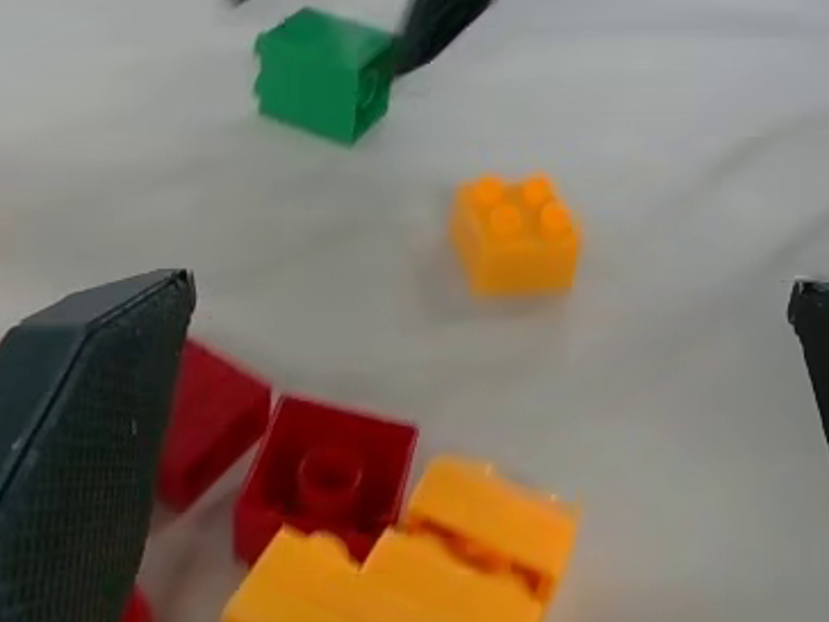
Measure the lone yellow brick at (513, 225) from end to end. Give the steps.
Physical size: about 3.6 cm
Opposite edges: (512, 182), (517, 298)
Apparent size = sqrt((517 - 512)^2 + (298 - 182)^2) = 116 px
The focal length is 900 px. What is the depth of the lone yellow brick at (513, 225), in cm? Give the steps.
Distance = focal length * physical size / apparent size = 900 * 3.6 / 116 = 27.9 cm
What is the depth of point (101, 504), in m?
0.075
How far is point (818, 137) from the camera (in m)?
0.380
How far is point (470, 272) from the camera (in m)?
0.274
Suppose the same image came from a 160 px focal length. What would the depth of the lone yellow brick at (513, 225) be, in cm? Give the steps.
Distance = focal length * physical size / apparent size = 160 * 3.6 / 116 = 5.0 cm
